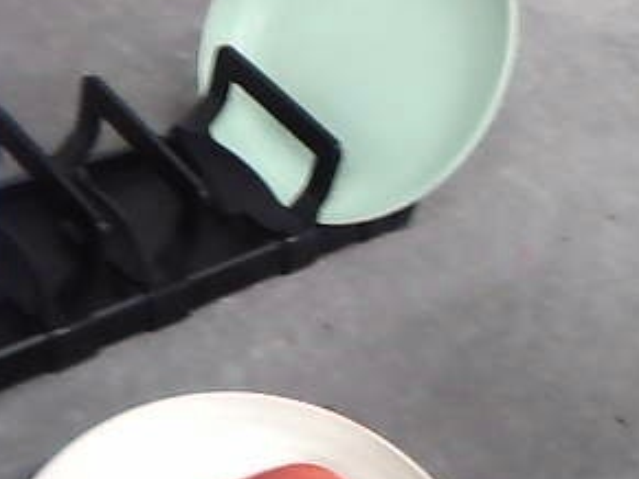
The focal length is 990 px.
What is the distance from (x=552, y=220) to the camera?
2.182ft

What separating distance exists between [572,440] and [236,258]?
20.3 cm

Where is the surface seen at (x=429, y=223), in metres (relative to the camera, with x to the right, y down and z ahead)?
(0.070, -0.010, 0.632)

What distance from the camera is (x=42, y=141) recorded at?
0.603 metres

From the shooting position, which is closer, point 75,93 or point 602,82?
point 75,93

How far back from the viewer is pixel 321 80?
605 millimetres

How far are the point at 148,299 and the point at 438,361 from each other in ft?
0.527

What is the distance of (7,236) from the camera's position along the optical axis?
0.501 m

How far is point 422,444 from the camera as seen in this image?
49.4 cm

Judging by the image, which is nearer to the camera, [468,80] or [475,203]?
[468,80]

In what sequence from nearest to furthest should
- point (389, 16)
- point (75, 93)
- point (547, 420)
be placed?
1. point (547, 420)
2. point (389, 16)
3. point (75, 93)

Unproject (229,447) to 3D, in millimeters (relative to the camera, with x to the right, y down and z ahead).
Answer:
(-41, 94, 449)

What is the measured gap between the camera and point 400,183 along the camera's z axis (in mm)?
552

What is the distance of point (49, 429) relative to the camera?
0.454m

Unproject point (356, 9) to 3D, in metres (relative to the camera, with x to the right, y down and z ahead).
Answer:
(0.023, -0.137, 0.605)

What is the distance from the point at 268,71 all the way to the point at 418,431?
0.248 metres

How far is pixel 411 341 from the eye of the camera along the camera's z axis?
54.8 cm

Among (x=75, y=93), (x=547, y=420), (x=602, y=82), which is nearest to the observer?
(x=547, y=420)

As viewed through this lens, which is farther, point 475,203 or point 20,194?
point 475,203

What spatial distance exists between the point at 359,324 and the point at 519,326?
9.9 cm

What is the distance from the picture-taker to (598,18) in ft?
3.008

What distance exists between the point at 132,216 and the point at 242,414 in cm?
14.5

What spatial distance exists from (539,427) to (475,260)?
130 mm
